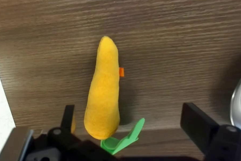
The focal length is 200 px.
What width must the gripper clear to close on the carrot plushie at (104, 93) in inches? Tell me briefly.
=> roughly 1.2 inches
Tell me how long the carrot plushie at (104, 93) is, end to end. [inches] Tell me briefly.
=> close to 3.8 inches
